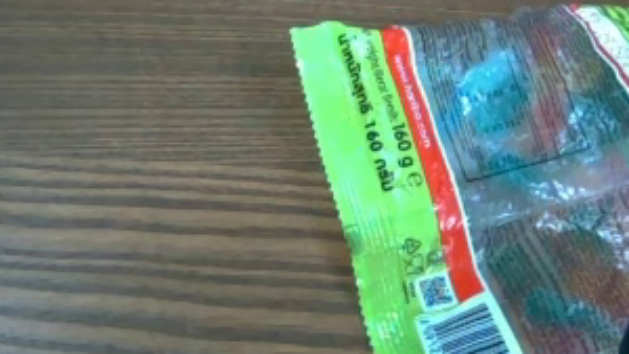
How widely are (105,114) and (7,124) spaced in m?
0.031

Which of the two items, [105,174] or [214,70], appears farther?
[214,70]

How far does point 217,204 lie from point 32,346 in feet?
0.218

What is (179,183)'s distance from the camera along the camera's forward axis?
0.216 metres

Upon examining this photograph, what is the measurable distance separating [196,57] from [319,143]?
0.057 metres

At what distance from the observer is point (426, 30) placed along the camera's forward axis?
0.226m

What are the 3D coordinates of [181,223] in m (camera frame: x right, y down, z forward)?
(-0.041, 0.014, 0.211)

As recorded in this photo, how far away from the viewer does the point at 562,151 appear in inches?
8.60

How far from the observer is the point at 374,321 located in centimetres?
20.7

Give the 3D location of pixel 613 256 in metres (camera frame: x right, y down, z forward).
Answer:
(0.087, 0.023, 0.208)

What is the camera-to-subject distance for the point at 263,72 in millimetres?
239

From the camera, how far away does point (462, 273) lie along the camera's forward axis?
0.208 metres

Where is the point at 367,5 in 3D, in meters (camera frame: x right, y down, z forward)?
(0.021, -0.067, 0.262)

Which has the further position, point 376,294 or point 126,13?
point 126,13

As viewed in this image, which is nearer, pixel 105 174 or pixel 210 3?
pixel 105 174

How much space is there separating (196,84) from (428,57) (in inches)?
3.11

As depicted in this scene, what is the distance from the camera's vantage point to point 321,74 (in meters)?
0.220

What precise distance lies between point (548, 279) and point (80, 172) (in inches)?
5.68

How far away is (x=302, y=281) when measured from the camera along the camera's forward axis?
212 millimetres

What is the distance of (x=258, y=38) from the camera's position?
9.64 inches

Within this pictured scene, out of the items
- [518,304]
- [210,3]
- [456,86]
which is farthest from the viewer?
[210,3]

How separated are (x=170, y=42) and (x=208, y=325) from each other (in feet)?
0.326

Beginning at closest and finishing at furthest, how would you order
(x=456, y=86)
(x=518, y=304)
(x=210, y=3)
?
1. (x=518, y=304)
2. (x=456, y=86)
3. (x=210, y=3)
